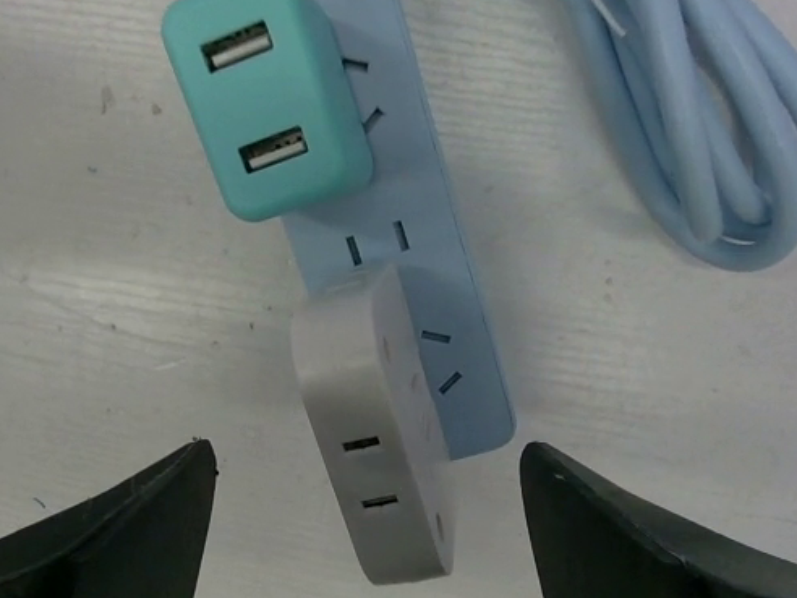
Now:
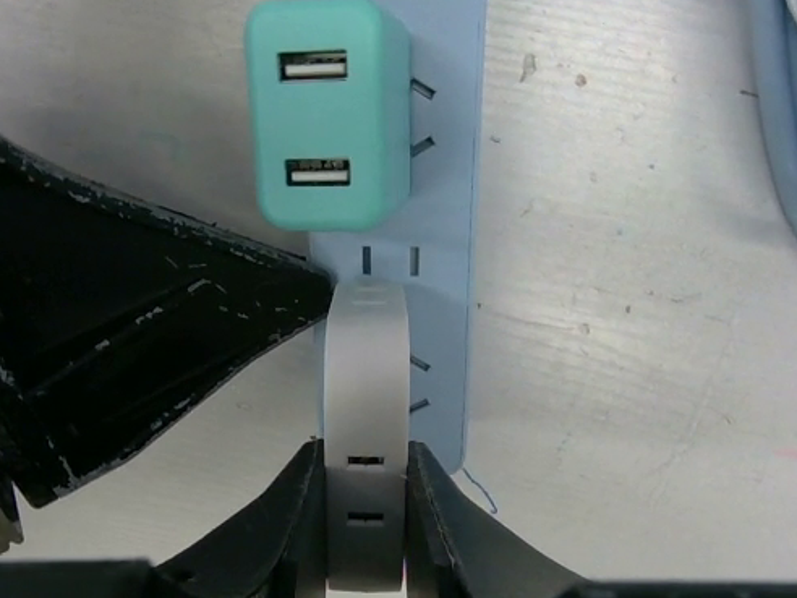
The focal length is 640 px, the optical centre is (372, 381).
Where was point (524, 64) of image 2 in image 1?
[103, 97]
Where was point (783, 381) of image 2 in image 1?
hidden
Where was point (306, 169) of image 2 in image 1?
moved
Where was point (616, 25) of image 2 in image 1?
hidden
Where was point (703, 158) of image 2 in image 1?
hidden
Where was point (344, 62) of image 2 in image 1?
moved
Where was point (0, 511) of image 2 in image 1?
moved
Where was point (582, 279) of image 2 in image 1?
[204, 300]
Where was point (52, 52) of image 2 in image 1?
out of view
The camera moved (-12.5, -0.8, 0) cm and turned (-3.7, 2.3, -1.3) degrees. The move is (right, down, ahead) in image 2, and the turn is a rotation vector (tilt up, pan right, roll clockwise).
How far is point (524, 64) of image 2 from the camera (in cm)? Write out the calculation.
Match in image 1: (103, 97)
Lens distortion: small
Without the rotation = (103, 97) rotated by (3.7, -2.3, 1.3) degrees = (70, 33)
Parallax in x = 70 - 524 = -454 px
Pixels from centre = 70 - 372 = -302 px
Depth = (focal length × move right - pixels from centre × move ahead) / parallax = (640 × (-12.5) - (-302) × 0) / (-454) = (-8000 - 0) / (-454) = -8000 / (-454) = 17.6 cm
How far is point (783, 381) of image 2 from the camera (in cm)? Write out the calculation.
Match in image 1: hidden, so can't triangulate
Estimated depth ≈ 20.6 cm
